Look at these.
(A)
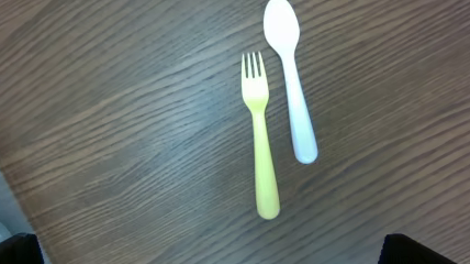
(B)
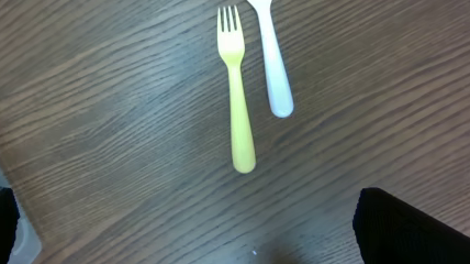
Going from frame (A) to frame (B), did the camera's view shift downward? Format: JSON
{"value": "yes"}
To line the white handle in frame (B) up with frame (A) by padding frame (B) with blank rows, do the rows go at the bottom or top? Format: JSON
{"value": "top"}
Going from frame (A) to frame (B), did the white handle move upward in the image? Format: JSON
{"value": "yes"}
